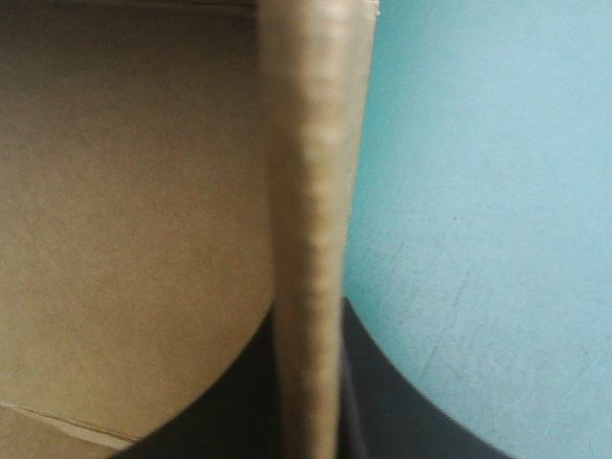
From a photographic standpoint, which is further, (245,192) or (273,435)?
(245,192)

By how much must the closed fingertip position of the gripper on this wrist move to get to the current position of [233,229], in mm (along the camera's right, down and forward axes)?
(-27, -24, 48)

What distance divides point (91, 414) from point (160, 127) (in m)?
0.118

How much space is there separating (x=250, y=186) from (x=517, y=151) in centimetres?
24.6

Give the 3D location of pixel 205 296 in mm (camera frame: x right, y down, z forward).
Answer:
(-37, 33, 175)

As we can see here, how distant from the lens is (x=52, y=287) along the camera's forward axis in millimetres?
185

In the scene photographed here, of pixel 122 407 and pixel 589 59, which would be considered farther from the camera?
pixel 589 59

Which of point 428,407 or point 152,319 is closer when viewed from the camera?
point 428,407

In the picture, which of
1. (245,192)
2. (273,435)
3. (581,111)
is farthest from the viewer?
(581,111)

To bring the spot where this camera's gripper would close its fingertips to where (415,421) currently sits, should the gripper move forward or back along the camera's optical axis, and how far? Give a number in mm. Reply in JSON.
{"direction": "back", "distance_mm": 53}

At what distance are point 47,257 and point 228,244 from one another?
0.238 feet

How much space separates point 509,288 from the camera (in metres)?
0.309

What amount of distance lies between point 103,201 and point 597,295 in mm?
291

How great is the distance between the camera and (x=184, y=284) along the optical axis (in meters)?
0.176

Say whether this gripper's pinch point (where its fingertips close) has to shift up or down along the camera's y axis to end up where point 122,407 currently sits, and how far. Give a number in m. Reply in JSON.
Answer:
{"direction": "down", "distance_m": 0.047}

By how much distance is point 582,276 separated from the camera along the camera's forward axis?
304 mm

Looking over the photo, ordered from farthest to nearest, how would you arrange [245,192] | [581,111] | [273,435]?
[581,111] > [245,192] > [273,435]

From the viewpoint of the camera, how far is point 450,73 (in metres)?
0.370

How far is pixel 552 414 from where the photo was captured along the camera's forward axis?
28.1 cm

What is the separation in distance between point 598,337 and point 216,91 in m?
0.273

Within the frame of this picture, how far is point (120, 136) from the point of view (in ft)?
0.561

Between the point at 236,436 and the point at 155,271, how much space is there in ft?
0.403

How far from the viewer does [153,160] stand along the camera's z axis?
0.171 metres

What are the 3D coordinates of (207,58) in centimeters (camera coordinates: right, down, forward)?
(-3.3, -5.1, 16.3)

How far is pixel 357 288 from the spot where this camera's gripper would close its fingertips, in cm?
20.8

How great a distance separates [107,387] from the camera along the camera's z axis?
18.7 centimetres

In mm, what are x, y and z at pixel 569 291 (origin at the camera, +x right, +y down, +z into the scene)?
(168, 53, 303)
